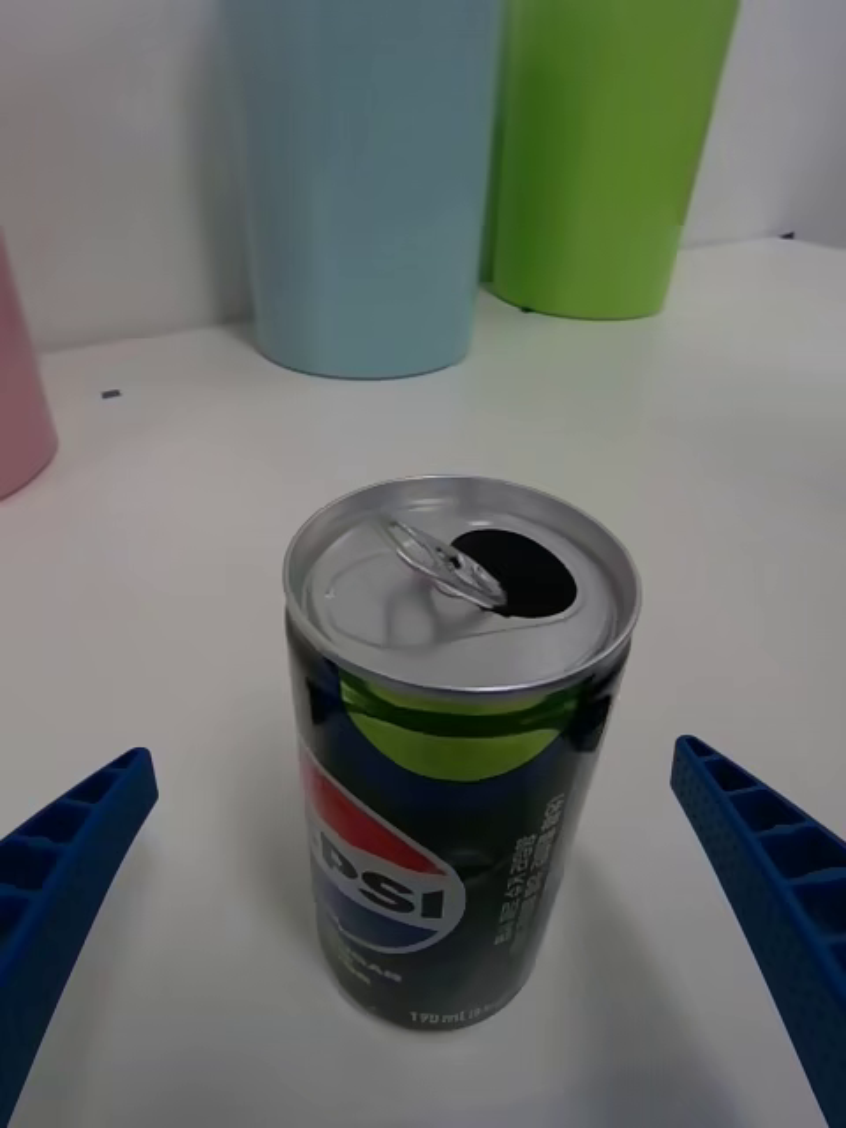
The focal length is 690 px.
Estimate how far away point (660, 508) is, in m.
0.319
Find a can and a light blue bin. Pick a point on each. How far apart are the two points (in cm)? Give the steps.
Can: at (453, 691), depth ≈ 8.4 cm
Light blue bin: at (365, 163), depth ≈ 36.8 cm
Difference in the image plane ≈ 23.4 cm
Depth difference = 36.8 - 8.4 = 28.4 cm
Total distance = √(difference in the image plane² + depth difference²) = √(23.4² + 28.4²) = 36.8 cm
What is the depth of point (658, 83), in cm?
46.2
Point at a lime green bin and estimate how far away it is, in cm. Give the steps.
Position in the image: (603, 134)
Edge pixels: (500, 143), (696, 163)
Span in pixels = √((696 - 500)² + (163 - 143)²) = 197 px
Real span ≈ 14.6 cm
Depth = focal length × real span / span in pixels = 690 × 14.6 / 197 = 51.1 cm
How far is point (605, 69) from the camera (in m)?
0.458
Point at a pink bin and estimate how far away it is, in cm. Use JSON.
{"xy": [27, 436], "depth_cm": 31.8}
